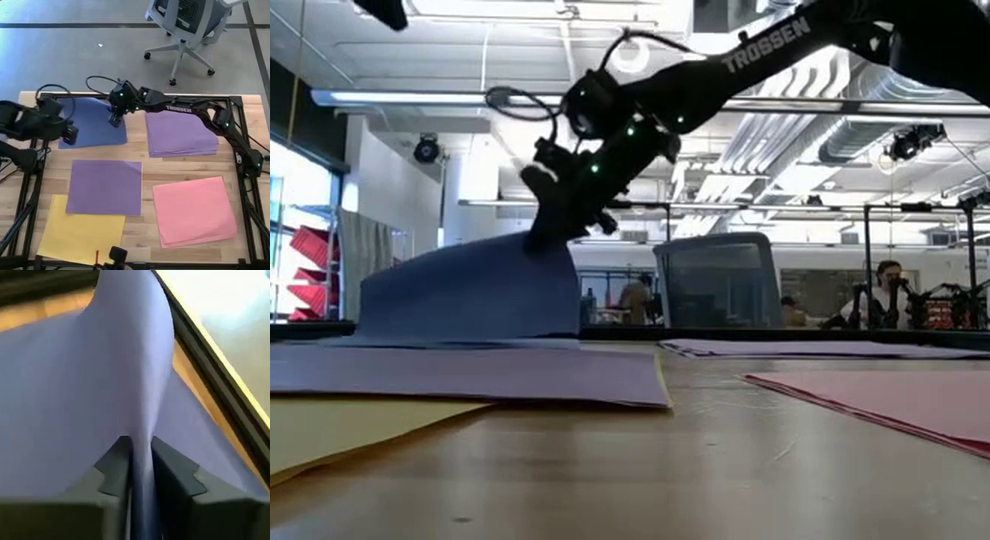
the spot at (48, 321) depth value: 30.4 centimeters.
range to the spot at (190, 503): 6.2 centimeters.
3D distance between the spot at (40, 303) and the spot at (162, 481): 32.4 centimeters.
